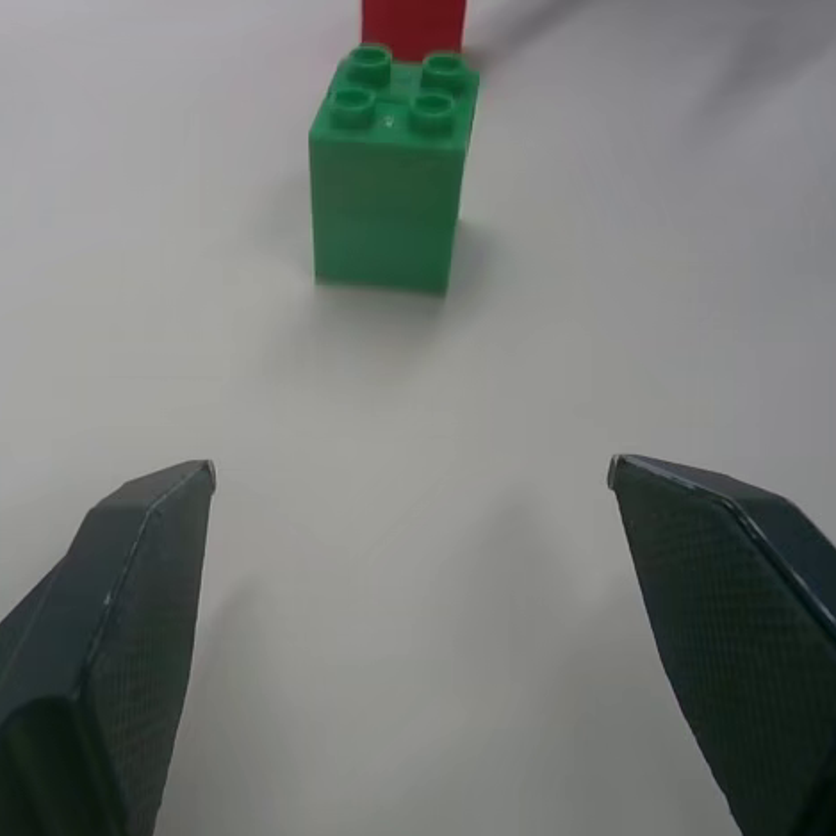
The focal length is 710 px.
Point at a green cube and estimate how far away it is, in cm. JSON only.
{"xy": [391, 132], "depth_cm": 13.8}
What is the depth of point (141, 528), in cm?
7.2
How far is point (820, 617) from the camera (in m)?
0.060
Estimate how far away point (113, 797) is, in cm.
6.2
